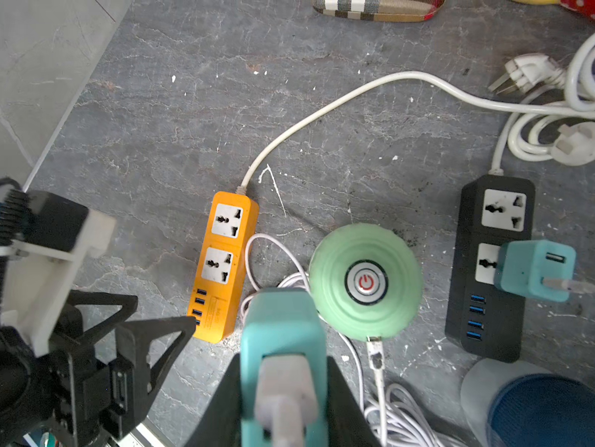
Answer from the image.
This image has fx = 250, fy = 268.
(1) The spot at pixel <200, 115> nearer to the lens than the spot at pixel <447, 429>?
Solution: No
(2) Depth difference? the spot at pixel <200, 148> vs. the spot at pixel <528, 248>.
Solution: 13.7 centimetres
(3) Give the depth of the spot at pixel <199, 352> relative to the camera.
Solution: 30.3 centimetres
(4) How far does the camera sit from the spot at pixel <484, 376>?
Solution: 23.0 centimetres
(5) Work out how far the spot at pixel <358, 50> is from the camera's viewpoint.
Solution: 32.2 centimetres
